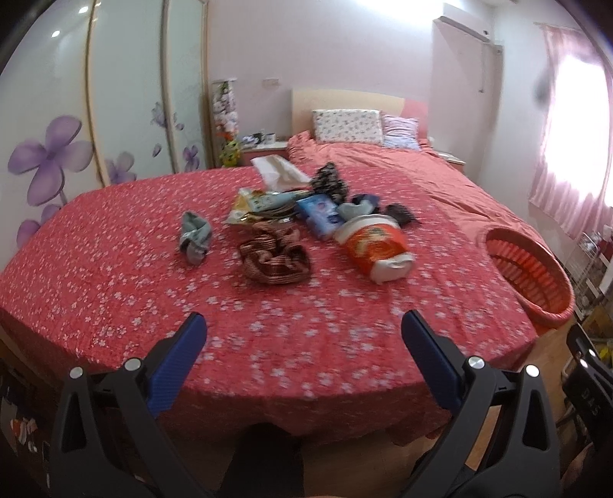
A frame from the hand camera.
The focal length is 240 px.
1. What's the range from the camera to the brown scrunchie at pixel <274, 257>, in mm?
265 mm
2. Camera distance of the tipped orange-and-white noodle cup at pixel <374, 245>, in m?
0.258 m
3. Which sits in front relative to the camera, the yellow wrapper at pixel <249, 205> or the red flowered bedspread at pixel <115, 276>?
the red flowered bedspread
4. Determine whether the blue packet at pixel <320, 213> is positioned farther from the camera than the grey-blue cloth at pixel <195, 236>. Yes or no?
yes
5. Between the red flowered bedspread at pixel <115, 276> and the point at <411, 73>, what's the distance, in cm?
284.9 cm
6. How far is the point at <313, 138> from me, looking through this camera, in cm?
203.9 cm
